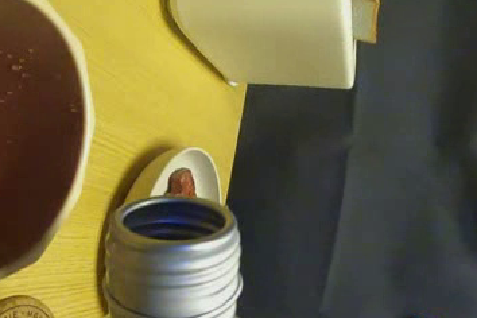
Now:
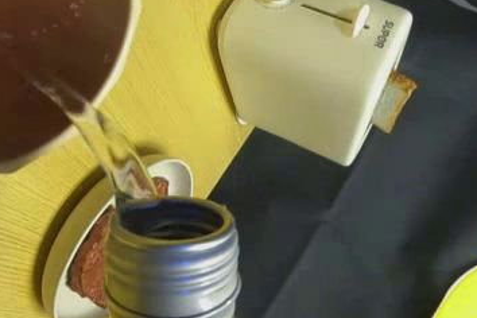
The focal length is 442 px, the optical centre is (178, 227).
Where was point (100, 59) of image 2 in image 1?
[68, 112]
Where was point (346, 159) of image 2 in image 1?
[348, 82]
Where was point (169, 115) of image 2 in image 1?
[161, 107]
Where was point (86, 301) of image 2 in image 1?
hidden
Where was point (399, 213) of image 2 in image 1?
[420, 115]
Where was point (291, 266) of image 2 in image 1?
[339, 196]
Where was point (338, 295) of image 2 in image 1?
[400, 213]
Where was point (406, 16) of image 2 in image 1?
out of view
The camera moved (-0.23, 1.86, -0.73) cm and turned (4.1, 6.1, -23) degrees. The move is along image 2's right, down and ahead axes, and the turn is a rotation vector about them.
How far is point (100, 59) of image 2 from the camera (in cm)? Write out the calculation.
In image 1: (68, 112)
Lens distortion: too large to triangulate
Estimated depth ≈ 13.6 cm
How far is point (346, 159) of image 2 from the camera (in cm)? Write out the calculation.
In image 1: (348, 82)
Lens distortion: too large to triangulate
Estimated depth ≈ 46.7 cm
